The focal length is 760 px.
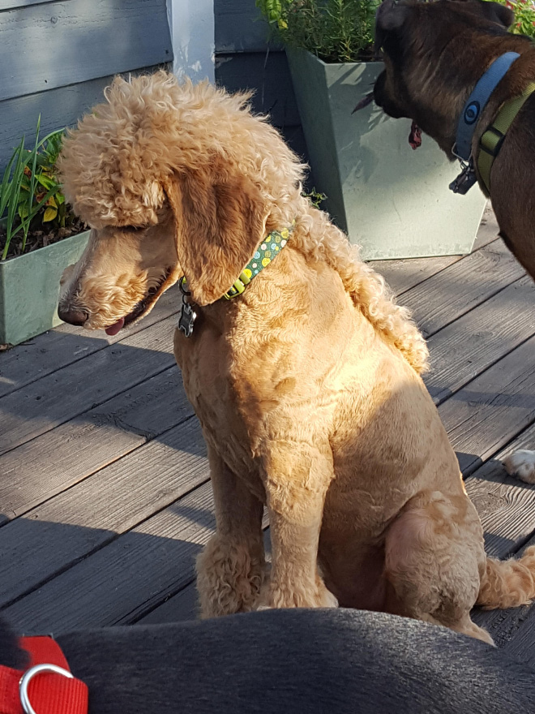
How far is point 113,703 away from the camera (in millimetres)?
841

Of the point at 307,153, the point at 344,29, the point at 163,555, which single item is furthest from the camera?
the point at 307,153

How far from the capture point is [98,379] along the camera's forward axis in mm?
2943

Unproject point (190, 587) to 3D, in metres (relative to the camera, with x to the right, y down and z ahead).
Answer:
(-0.21, 0.62, 2.05)

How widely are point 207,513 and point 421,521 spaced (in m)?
0.86

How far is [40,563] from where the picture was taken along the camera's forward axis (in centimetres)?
211

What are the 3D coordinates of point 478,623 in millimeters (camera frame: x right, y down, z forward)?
(533, 673, 1925)

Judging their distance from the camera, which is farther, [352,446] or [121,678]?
[352,446]

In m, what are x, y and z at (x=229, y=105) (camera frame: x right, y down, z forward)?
(-0.07, -0.49, 1.49)

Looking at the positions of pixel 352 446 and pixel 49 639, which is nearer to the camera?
pixel 49 639

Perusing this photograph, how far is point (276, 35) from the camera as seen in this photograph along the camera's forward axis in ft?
12.9

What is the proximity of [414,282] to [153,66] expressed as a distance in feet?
5.65

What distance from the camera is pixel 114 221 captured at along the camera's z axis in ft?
4.60

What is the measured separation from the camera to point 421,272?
148 inches

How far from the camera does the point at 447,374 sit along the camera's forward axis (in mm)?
2967

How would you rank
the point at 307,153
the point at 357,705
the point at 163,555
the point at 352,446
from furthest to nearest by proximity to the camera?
1. the point at 307,153
2. the point at 163,555
3. the point at 352,446
4. the point at 357,705

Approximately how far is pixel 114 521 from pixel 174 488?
0.74 feet

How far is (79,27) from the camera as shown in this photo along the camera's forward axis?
3.52 meters

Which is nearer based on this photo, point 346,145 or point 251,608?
point 251,608

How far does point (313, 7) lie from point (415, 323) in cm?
165

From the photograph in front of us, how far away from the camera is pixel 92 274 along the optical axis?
4.78 feet

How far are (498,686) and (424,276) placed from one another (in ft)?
9.66

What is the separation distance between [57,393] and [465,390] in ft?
5.04
